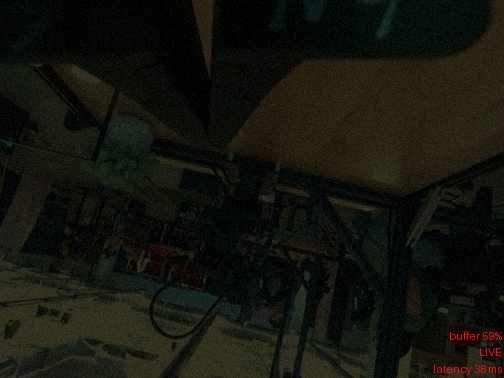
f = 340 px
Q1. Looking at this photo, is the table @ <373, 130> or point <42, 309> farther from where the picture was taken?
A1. point <42, 309>

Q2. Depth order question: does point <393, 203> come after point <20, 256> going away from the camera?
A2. no

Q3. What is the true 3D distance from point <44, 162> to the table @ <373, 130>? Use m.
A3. ~4.85 m

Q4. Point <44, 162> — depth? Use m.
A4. ~4.38 m

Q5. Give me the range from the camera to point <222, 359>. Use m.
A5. ~4.47 m

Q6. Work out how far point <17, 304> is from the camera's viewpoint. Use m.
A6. ~4.67 m

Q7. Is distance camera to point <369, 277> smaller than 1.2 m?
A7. yes

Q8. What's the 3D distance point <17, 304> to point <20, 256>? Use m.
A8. ~0.68 m

